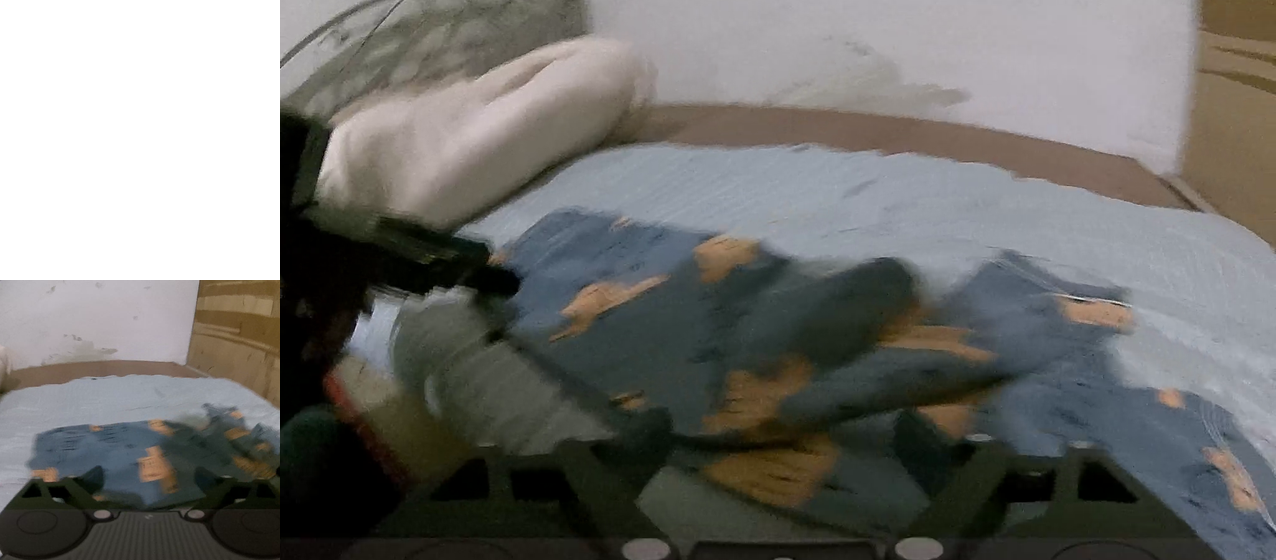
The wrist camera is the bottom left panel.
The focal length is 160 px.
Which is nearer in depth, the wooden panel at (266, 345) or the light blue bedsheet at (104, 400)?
the light blue bedsheet
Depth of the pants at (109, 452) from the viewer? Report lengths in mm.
approx. 223 mm
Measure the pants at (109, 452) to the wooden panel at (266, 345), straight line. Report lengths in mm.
approx. 1084 mm
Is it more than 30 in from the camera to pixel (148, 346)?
yes
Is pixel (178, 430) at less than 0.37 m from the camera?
yes
